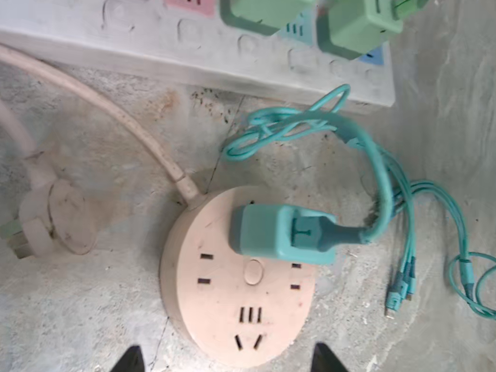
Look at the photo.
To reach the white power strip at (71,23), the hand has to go left.
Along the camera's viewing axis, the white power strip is 6.3 inches out.
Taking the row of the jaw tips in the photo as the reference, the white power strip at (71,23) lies above it.
